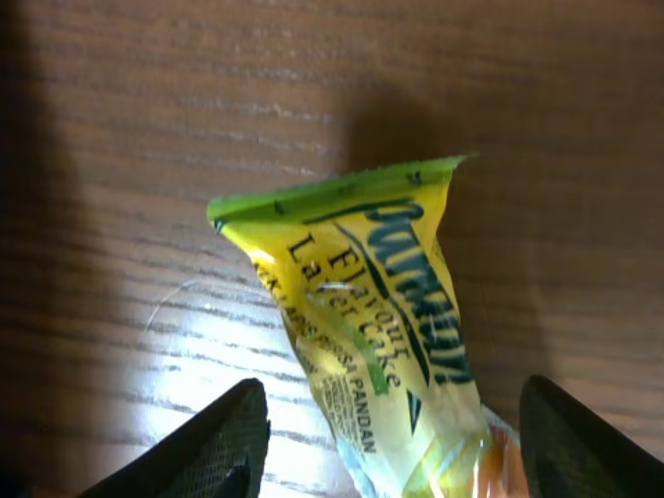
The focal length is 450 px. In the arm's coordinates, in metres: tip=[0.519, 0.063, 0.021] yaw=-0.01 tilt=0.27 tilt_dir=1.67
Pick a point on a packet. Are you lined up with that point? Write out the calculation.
Packet: at (365, 318)
Going straight down, the gripper lands at: (386, 411)
Gap right in the image ~ -0.004 m
Gap up in the image ~ 0.022 m
Image right, in the arm's axes = (cos(yaw), sin(yaw)) = (cos(-0.01), sin(-0.01)) = (1.000, -0.010)
Image up, in the arm's axes = (-sin(yaw), cos(yaw)) = (0.010, 1.000)
Move = gap right * image right + gap up * image up = -0.004 * (1.000, -0.010) + 0.022 * (0.010, 1.000) = (-0.004, 0.022) m
New position = tip + move = (0.519, 0.063) + (-0.004, 0.022) = (0.515, 0.085) m
Distance to move = sqrt((-0.004)**2 + 0.022**2) = 0.022 m
Lined up (within 0.02 m)? 0.022 >= 0.02, so no
